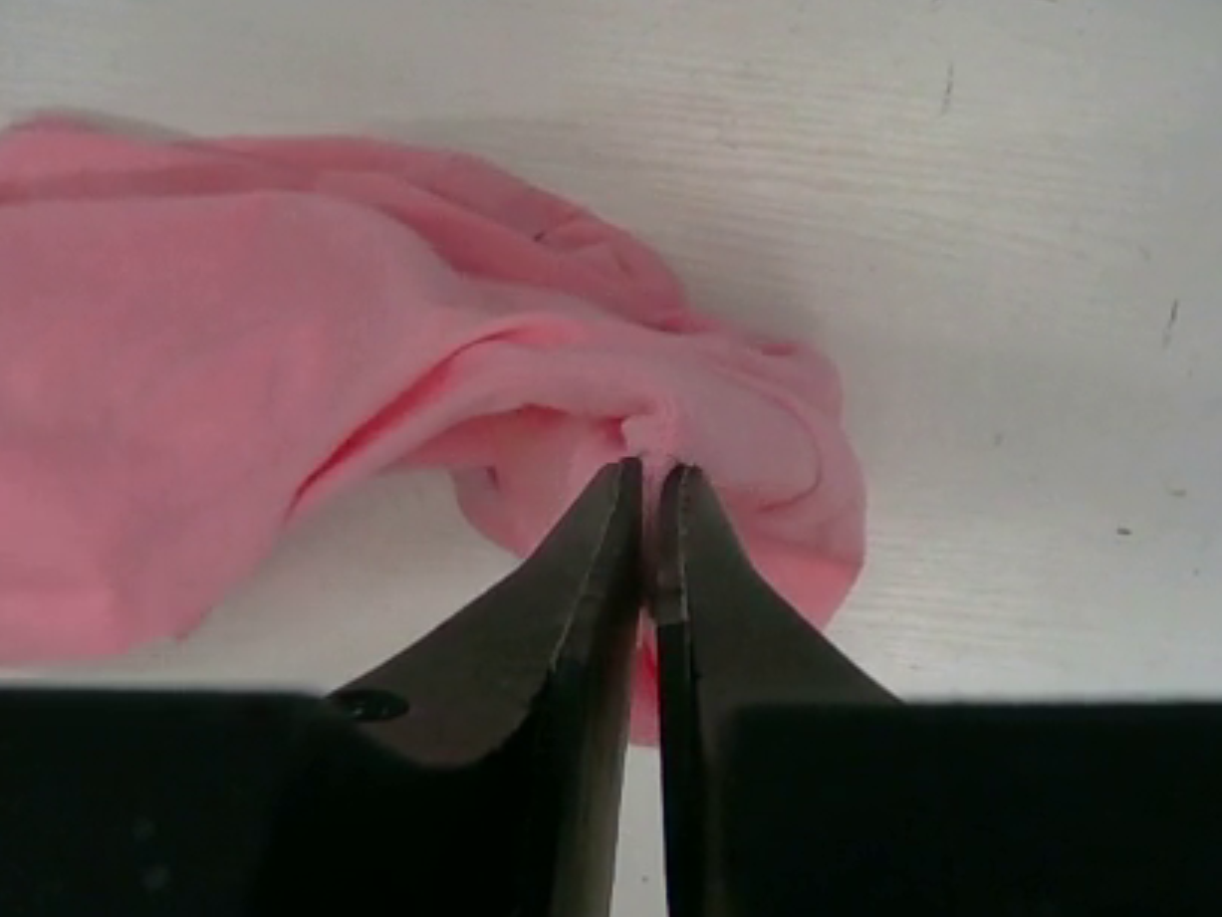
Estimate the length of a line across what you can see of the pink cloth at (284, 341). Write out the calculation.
Actual span ~ 16.2 cm
Edge pixels: (189, 624), (352, 140)
Span in the image = sqrt((352 - 189)**2 + (624 - 140)**2) = 511 px
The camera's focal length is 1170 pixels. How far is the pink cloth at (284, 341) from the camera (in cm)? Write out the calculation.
Depth = focal length * actual span / span in the image = 1170 * 16.2 / 511 = 37.1 cm
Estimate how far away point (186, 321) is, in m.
0.350
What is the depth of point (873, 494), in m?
0.385
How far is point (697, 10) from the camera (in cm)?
36.6
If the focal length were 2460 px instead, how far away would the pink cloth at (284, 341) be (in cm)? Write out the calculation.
Depth = focal length * actual span / span in the image = 2460 * 16.2 / 511 = 78.0 cm
